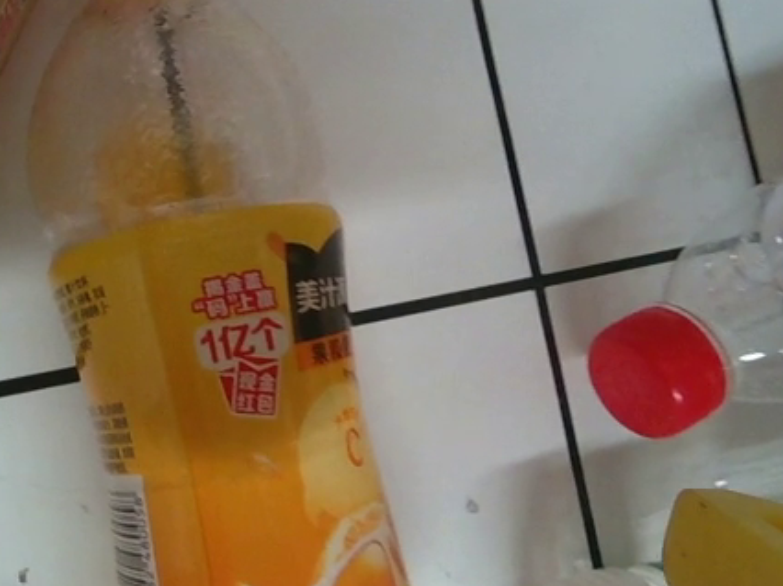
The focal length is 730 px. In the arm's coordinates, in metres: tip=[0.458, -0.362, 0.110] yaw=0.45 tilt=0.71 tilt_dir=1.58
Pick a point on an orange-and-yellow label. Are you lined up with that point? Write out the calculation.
Orange-and-yellow label: at (263, 585)
Going straight down, the gripper lands at: (244, 485)
Offset right in the picture ≈ 0.004 m
Offset up in the picture ≈ -0.017 m
Picture right, in the arm's axes = (cos(yaw), sin(yaw)) = (cos(0.45), sin(0.45)) = (0.900, 0.435)
Picture up, in the arm's axes = (-sin(yaw), cos(yaw)) = (-0.435, 0.900)
Move = offset right * picture right + offset up * picture up = 0.004 * (0.900, 0.435) + (-0.017) * (-0.435, 0.900) = (0.011, -0.014) m
New position = tip + move = (0.458, -0.362) + (0.011, -0.014) = (0.469, -0.376) m
Length of the move = sqrt(0.011^2 + (-0.014)^2) = 0.018 m
Lined up (within 0.02 m)? 0.018 < 0.02, so yes
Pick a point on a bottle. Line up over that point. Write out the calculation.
Bottle: at (177, 179)
Going straight down, the gripper lands at: (244, 485)
Offset right in the picture ≈ -0.013 m
Offset up in the picture ≈ 0.055 m
Picture right, in the arm's axes = (cos(yaw), sin(yaw)) = (cos(0.45), sin(0.45)) = (0.900, 0.435)
Picture up, in the arm's axes = (-sin(yaw), cos(yaw)) = (-0.435, 0.900)
Move = offset right * picture right + offset up * picture up = -0.013 * (0.900, 0.435) + 0.055 * (-0.435, 0.900) = (-0.036, 0.044) m
New position = tip + move = (0.458, -0.362) + (-0.036, 0.044) = (0.422, -0.318) m
Length of the move = sqrt((-0.036)^2 + 0.044^2) = 0.057 m
Lined up before the move (within 0.02 m)? 0.057 >= 0.02, so no
